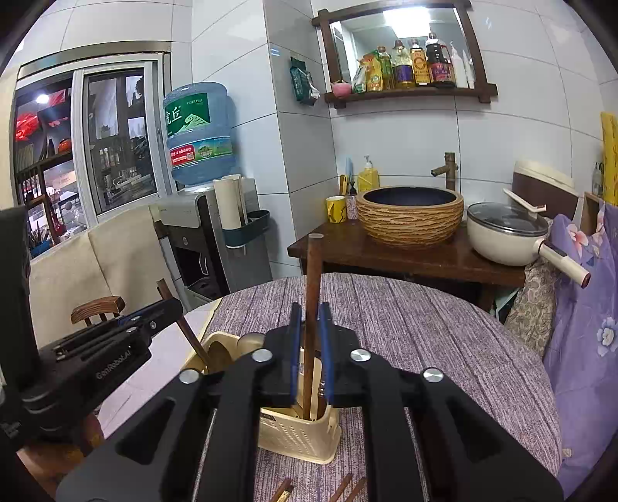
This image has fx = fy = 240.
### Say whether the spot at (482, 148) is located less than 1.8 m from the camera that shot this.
Yep.

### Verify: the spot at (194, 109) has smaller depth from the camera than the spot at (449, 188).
Yep.

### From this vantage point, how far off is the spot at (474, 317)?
0.378 m.

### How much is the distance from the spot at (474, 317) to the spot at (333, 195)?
0.856 m.

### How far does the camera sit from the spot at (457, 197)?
0.669 m.

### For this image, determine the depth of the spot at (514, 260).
0.457 m.

